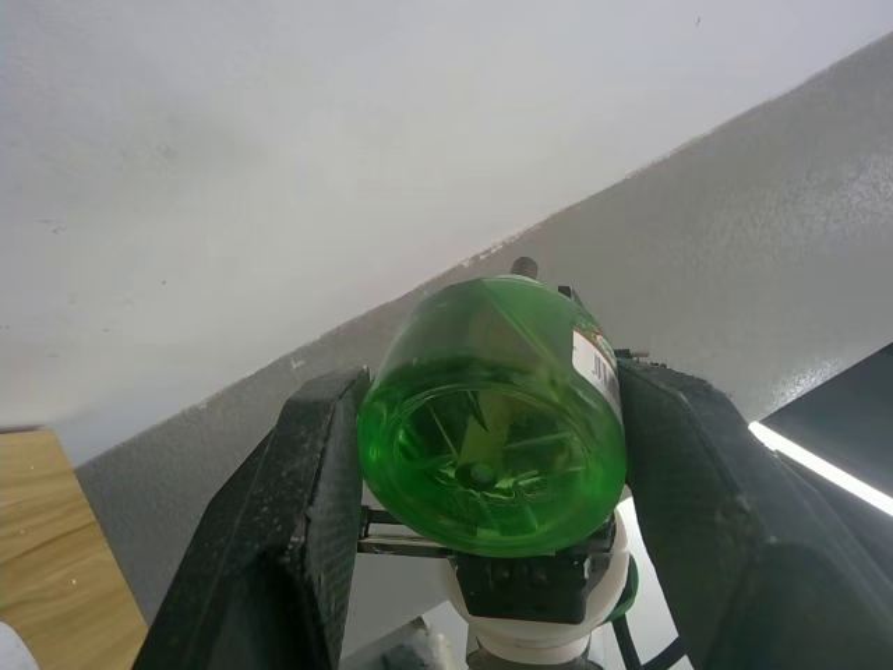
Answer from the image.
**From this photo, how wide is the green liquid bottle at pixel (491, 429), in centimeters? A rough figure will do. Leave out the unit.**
4

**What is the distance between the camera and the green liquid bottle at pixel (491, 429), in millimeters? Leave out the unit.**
84

